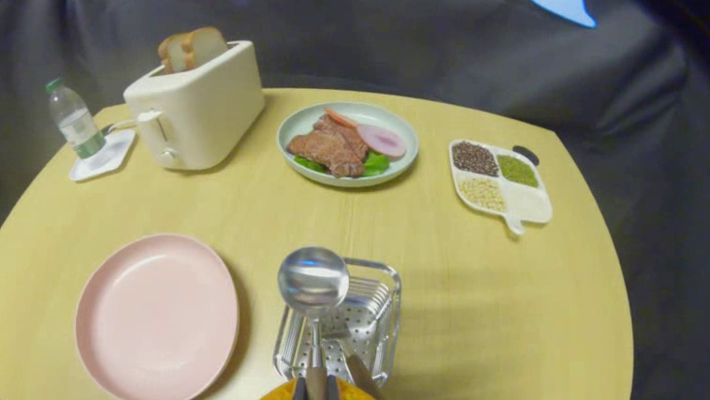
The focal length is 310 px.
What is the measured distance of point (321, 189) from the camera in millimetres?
403

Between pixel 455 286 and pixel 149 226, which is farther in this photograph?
pixel 149 226

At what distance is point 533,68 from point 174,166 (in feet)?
2.371

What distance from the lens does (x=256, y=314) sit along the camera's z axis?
274 mm

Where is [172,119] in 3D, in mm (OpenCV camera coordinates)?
(-222, -130, 329)

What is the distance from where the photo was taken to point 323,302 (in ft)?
0.554

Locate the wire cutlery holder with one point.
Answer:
[363, 315]

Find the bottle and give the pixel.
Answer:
(74, 120)

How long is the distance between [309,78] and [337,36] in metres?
0.147

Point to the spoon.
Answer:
(313, 282)

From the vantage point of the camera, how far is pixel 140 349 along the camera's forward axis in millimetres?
221

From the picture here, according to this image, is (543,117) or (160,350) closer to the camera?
(160,350)

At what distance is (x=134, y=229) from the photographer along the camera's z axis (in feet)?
1.114

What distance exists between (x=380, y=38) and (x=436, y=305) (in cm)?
60.9

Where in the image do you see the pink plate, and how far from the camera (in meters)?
(156,318), 0.250 meters

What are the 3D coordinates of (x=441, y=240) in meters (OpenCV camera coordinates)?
(0.105, 0.052, 0.357)

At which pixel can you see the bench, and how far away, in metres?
[513, 333], 0.276 metres

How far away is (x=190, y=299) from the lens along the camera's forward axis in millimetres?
270

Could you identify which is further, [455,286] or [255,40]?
[255,40]

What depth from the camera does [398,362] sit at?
0.813 feet

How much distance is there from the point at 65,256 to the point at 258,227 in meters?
0.320

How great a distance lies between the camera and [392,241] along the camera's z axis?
351mm

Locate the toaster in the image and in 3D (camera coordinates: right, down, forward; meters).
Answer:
(199, 110), at (-0.190, -0.142, 0.343)
